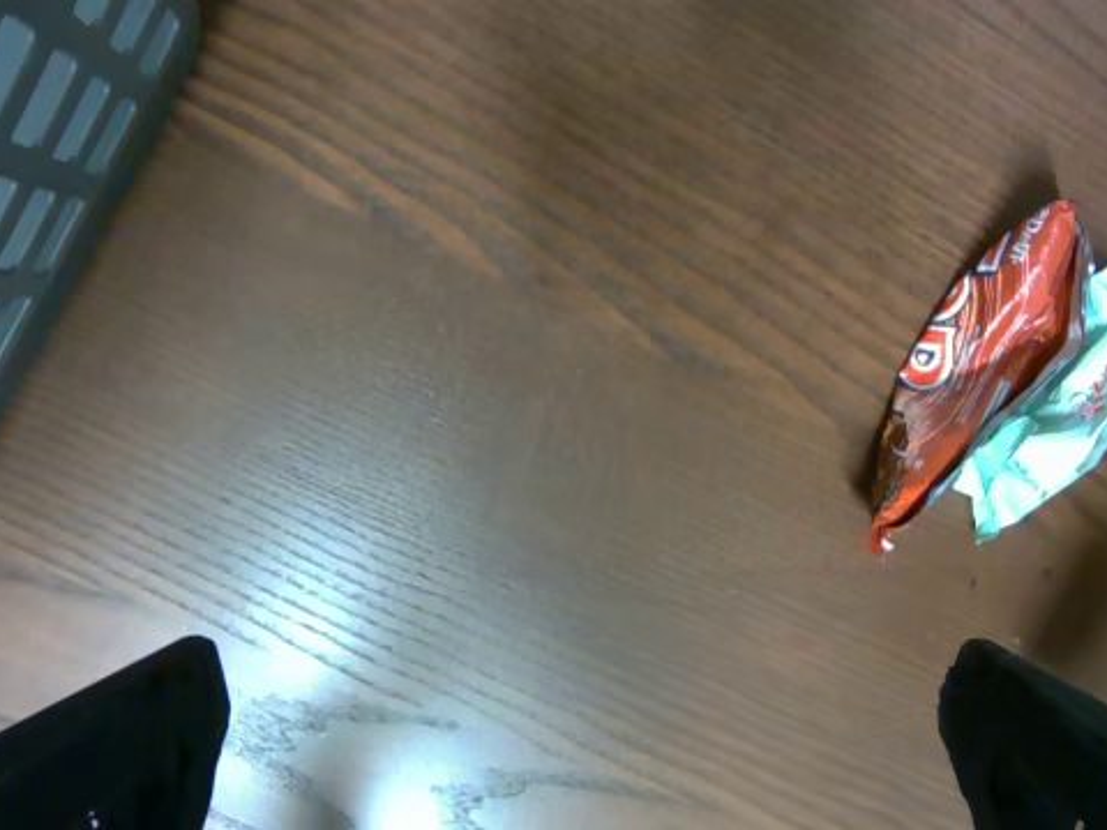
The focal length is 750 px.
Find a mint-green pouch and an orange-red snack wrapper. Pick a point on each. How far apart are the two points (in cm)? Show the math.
Mint-green pouch: pixel (1041, 446), depth ≈ 30.1 cm
Orange-red snack wrapper: pixel (999, 337), depth ≈ 31.1 cm
Difference in the image plane ≈ 4.6 cm
Depth difference = 31.1 - 30.1 = 1.0 cm
Distance = √(difference in the image plane² + depth difference²) = √(4.6² + 1.0²) = 4.7 cm
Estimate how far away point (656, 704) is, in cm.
33.5
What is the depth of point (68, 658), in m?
0.304
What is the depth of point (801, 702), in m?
0.344
